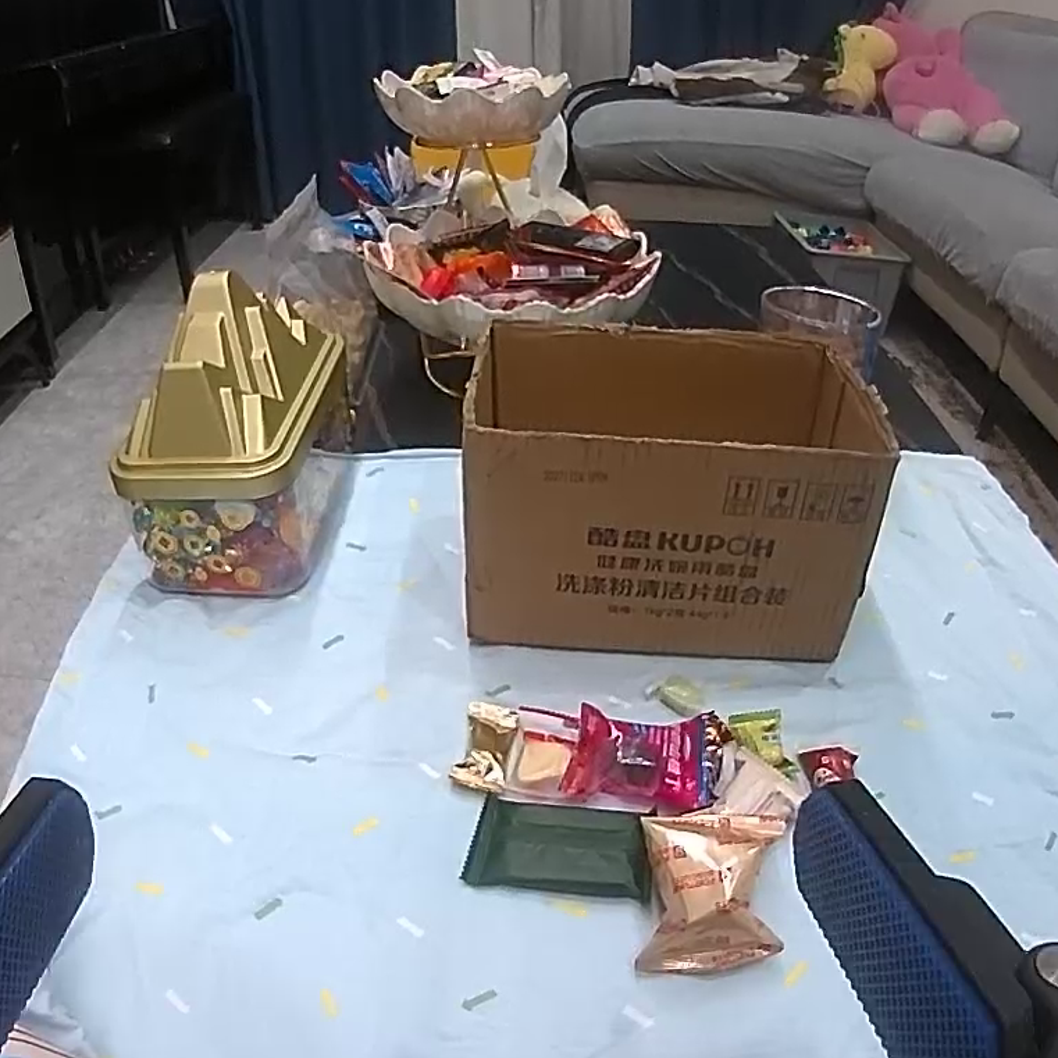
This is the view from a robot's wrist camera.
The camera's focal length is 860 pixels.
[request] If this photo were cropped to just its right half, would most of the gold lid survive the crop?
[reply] no
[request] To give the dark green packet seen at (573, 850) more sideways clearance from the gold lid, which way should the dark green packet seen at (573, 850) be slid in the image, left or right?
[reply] right
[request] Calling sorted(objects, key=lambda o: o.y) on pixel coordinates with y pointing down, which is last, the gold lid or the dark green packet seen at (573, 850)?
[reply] the dark green packet
